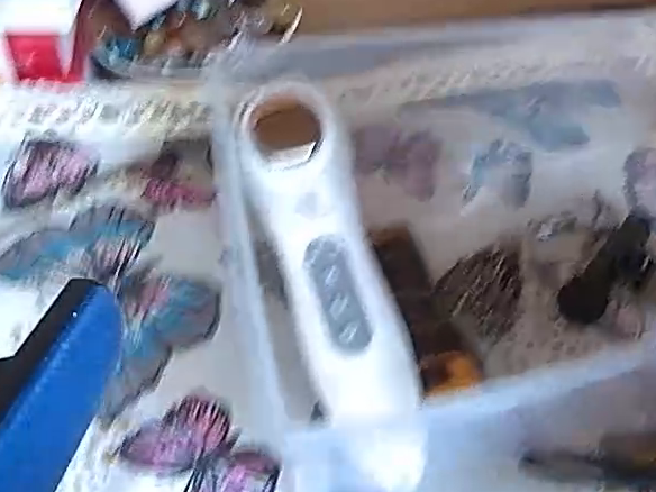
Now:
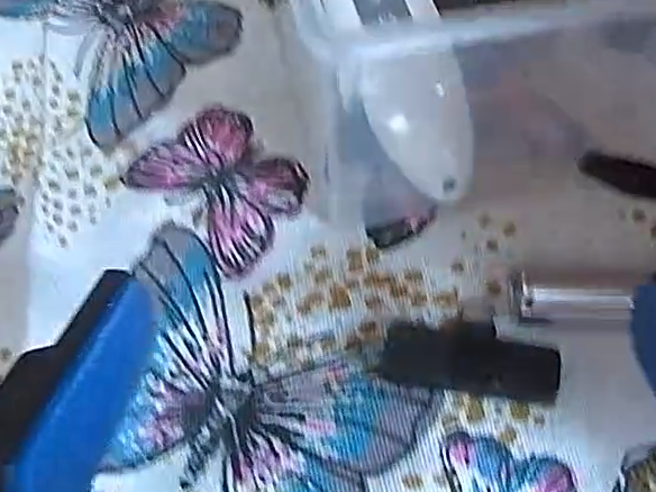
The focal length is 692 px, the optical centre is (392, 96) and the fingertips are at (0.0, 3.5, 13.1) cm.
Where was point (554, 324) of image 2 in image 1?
out of view
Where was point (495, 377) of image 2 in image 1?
out of view
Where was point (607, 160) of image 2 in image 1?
[546, 453]
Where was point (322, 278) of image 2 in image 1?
out of view
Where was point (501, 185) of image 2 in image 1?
[448, 477]
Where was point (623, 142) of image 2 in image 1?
[564, 429]
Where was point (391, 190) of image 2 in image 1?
[351, 480]
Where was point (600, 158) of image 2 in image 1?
[539, 453]
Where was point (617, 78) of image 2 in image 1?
[560, 375]
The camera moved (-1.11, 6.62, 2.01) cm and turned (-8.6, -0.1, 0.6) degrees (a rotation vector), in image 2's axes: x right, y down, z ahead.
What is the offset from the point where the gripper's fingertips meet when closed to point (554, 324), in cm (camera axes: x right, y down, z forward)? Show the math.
Same point in image 1: out of view, so can't triangulate
Depth ≈ 17.1 cm
Right of the camera ≈ 4.2 cm
Down from the camera ≈ 6.0 cm
Offset = (right, down, depth) - fingertips = (4.2, 6.0, 17.1) - (0.0, 3.5, 13.1) = (4.2, 2.5, 4.0) cm
If I closed now, would that point be between the fingertips? no
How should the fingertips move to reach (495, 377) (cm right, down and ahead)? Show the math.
Same point in image 1: out of view, so can't triangulate
Depth ≈ 15.7 cm
Right of the camera ≈ 2.5 cm
Down from the camera ≈ 6.8 cm
Offset = (right, down, depth) - fingertips = (2.5, 6.8, 15.7) - (0.0, 3.5, 13.1) = (2.5, 3.3, 2.6) cm
If I closed now, would that point be between the fingertips? no
